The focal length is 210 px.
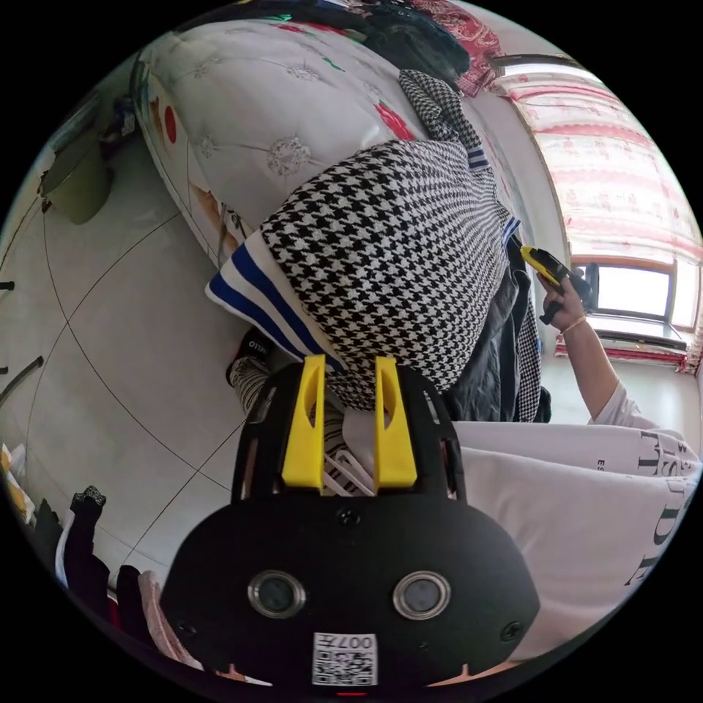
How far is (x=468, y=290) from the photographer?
21.5 centimetres

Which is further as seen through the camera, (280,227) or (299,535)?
(280,227)

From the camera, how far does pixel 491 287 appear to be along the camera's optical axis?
0.909 ft

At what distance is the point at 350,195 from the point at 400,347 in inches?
5.46

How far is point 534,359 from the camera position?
53.5cm

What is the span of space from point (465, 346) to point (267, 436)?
9.24 inches

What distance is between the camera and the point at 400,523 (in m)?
0.044

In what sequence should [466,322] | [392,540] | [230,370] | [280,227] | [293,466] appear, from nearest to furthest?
1. [392,540]
2. [293,466]
3. [280,227]
4. [466,322]
5. [230,370]

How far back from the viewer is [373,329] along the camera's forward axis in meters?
0.183

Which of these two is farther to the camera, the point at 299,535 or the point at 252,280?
the point at 252,280

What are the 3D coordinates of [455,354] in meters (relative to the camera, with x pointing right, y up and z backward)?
(0.116, 0.005, -0.224)

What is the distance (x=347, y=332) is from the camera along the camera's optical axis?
0.184 metres

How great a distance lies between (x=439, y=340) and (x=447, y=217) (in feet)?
0.451

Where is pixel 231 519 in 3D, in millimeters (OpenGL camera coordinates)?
(-35, -46, -42)

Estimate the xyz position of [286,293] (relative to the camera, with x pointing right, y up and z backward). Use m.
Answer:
(-0.055, 0.053, -0.157)

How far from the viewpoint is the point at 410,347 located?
19.8cm

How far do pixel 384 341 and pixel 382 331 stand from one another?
0.44 inches

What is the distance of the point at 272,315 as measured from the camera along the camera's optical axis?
17.6 cm

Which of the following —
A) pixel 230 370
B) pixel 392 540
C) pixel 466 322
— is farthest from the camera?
pixel 230 370

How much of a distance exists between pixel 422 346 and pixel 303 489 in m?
0.173

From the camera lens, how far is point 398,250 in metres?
0.156

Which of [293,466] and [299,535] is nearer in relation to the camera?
[299,535]

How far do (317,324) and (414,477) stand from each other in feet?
0.496
